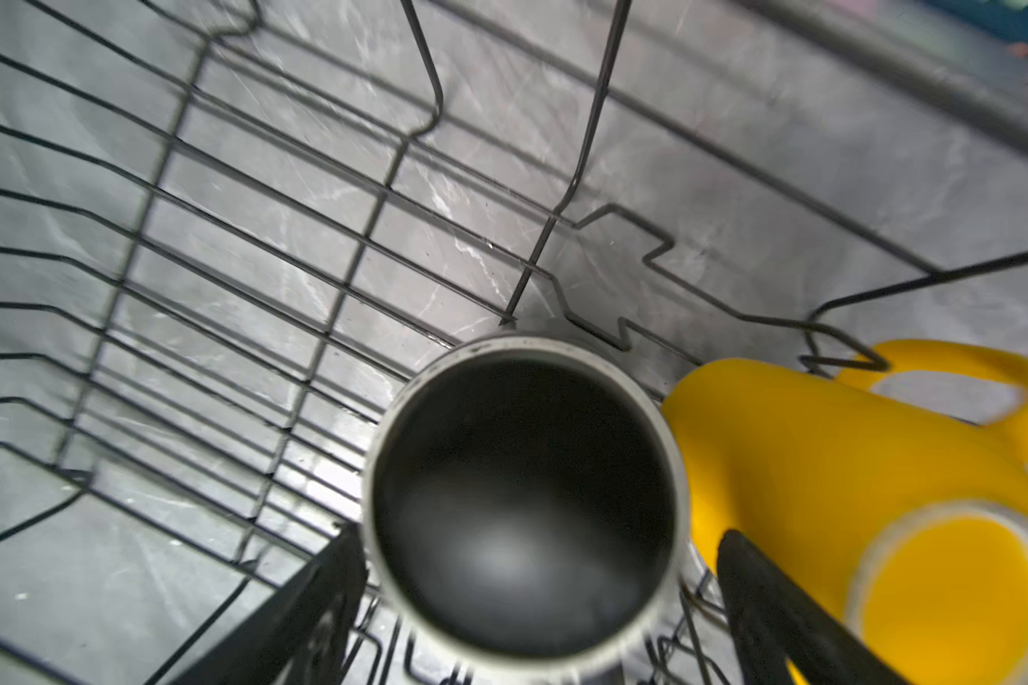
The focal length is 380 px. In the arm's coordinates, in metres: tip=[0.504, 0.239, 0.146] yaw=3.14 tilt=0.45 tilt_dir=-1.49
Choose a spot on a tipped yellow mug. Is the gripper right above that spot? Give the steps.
Tipped yellow mug: at (823, 463)
Where the gripper would land: (532, 549)
Gap right in the picture ~ 0.073 m
Gap up in the picture ~ 0.018 m
Picture right, in the arm's axes = (cos(yaw), sin(yaw)) = (cos(3.14), sin(3.14)) = (-1.000, 0.002)
Picture up, in the arm's axes = (-sin(yaw), cos(yaw)) = (-0.002, -1.000)
Move = gap right * picture right + gap up * picture up = 0.073 * (-1.000, 0.002) + 0.018 * (-0.002, -1.000) = (-0.073, -0.018) m
Target = tip + move = (0.504, 0.239) + (-0.073, -0.018) = (0.431, 0.221) m
Distance to move = sqrt((-0.073)**2 + (-0.018)**2) = 0.075 m
Lined up (within 0.02 m)? 0.075 >= 0.02, so no
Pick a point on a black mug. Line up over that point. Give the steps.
Black mug: at (523, 498)
Where the gripper would land: (532, 549)
Gap right in the picture ~ -0.002 m
Gap up in the picture ~ 0.013 m
Picture right, in the arm's axes = (cos(yaw), sin(yaw)) = (cos(3.14), sin(3.14)) = (-1.000, 0.002)
Picture up, in the arm's axes = (-sin(yaw), cos(yaw)) = (-0.002, -1.000)
Move = gap right * picture right + gap up * picture up = -0.002 * (-1.000, 0.002) + 0.013 * (-0.002, -1.000) = (0.002, -0.013) m
Target = tip + move = (0.504, 0.239) + (0.002, -0.013) = (0.506, 0.226) m
Distance to move = sqrt(0.002**2 + (-0.013)**2) = 0.013 m
Lined up to begin with (within 0.02 m)? 0.013 < 0.02, so yes
